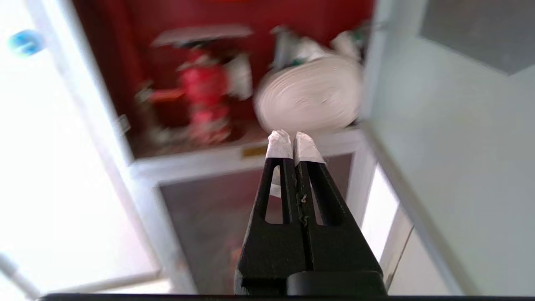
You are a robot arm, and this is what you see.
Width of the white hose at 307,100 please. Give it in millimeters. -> About 179 mm
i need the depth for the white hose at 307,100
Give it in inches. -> About 27.9 in
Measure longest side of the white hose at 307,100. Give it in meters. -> About 0.277 m
